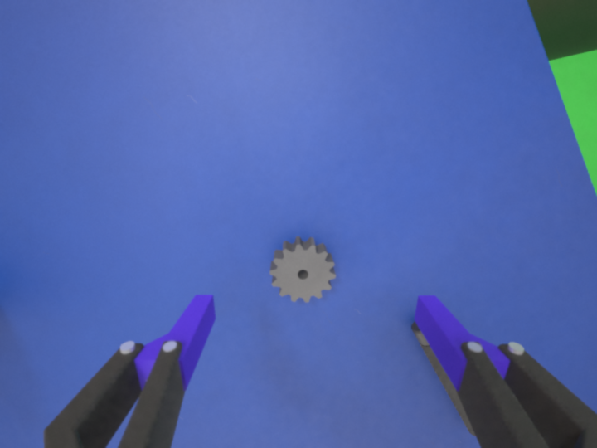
Q1. If I'm looking through this camera, how far away is the gear at [298, 261], in centimetres? Tell me briefly.
A1. About 18 cm.

Q2. Which is nearest the camera out of the spot at pixel [588, 129] and the spot at pixel [220, 120]? Tell me briefly.
A2. That would be the spot at pixel [220, 120].

Q3. Need depth of the spot at pixel [500, 250] from the camera. Report lengths in centimetres. Tell me briefly.
A3. Somewhere near 20 cm.

Q4. Give the depth of the spot at pixel [504, 130] relative to the camera. Report lengths in centimetres. Tell me briefly.
A4. Around 17 cm.

Q5. whether the spot at pixel [257, 224] is farther from the viewer than the spot at pixel [376, 51]
A5. Yes.

Q6. I need the actual distance from the spot at pixel [571, 159] to the gear at [298, 261], not the on-screen one. Report lengths in centimetres. Tell me briefly.
A6. roughly 18 cm

Q7. What's the depth to the spot at pixel [571, 159], in centimetres? Tell me briefly.
A7. The camera is 18 cm from the spot at pixel [571, 159].

